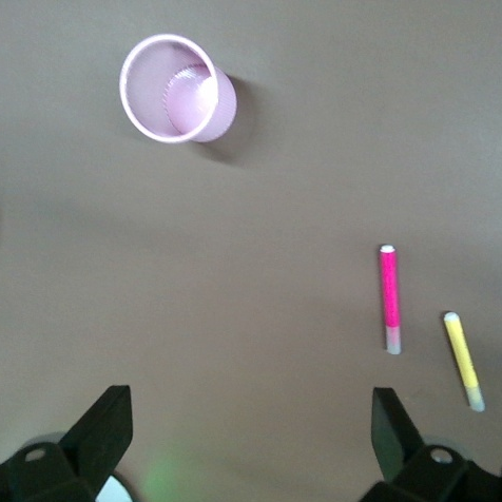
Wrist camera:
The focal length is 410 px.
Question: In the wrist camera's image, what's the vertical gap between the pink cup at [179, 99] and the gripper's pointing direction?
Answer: Up: 8.2 inches.

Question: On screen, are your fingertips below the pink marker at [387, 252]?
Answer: Yes.

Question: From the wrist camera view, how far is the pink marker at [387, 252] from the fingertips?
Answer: Approx. 12.9 inches.

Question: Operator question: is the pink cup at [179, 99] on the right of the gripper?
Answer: No.

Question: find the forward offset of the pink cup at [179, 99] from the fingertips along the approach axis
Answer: Approx. 11.8 inches.

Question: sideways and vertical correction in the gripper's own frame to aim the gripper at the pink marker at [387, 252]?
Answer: Right: 5.2 inches, then up: 1.7 inches.

